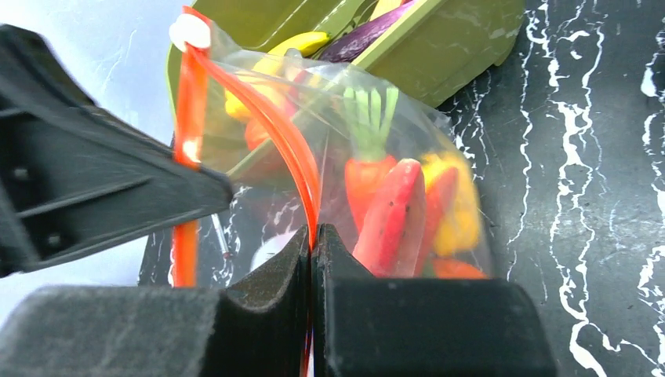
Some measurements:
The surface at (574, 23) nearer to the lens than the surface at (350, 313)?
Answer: Nope.
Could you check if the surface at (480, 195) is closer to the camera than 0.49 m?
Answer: Yep.
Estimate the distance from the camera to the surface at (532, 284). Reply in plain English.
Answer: It's 0.301 m away.
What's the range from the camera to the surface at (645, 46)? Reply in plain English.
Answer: The depth is 0.292 m.
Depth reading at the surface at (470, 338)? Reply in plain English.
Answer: 0.031 m or so.
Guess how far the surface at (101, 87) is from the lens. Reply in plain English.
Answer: Roughly 0.647 m from the viewpoint.
